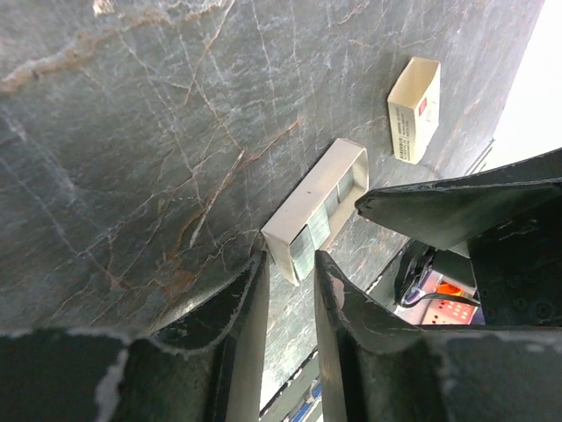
[request] Between the staples at <325, 215> and the surface at <480, 134>, which is nearer the lens? Answer in a sentence.
[reply] Pretty sure it's the staples at <325, 215>.
[request] What's the 3D distance the white tray at <304, 188> to the staples at <325, 215>? Answer in a sentence.
[reply] They're about 1.5 centimeters apart.
[request] Is the gap between the camera and the surface at <224, 233> smaller than 20 centimeters? (yes/no)
[reply] Yes
[request] The surface at <224, 233> is how far from the surface at <301, 348>? Tell me briefly.
[reply] Close to 14.0 centimeters.
